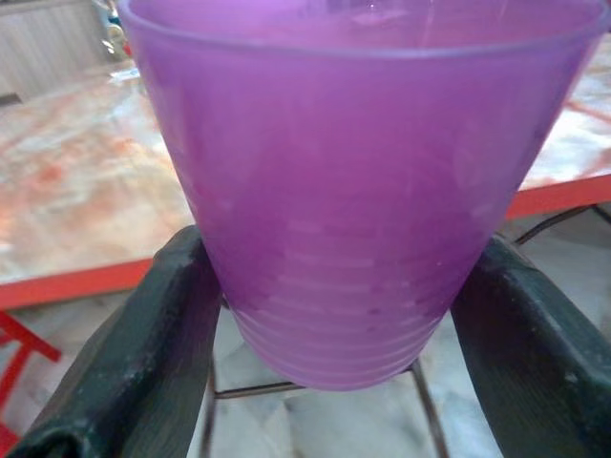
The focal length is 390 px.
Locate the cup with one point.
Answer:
(353, 191)

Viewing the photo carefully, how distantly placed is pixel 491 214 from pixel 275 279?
0.038 m

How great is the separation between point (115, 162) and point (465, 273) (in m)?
0.420

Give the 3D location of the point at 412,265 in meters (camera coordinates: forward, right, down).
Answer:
(0.064, 0.017, 0.007)

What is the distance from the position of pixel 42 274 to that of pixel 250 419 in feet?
2.379

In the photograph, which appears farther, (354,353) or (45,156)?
(45,156)

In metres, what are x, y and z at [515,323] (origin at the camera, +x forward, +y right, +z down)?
(0.064, 0.034, 0.016)

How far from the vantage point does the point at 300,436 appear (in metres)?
0.820

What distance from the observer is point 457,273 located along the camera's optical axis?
2.85 inches

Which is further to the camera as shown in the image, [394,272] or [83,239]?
[83,239]

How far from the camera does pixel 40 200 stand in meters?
0.374

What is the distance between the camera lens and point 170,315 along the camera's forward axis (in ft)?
0.202

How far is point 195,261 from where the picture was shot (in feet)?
0.238

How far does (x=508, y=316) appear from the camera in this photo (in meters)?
0.066

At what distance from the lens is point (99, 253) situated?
0.277 m

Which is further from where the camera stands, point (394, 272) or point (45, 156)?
point (45, 156)

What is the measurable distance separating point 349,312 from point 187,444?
3.9 cm

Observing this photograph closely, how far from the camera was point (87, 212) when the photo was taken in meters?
0.332
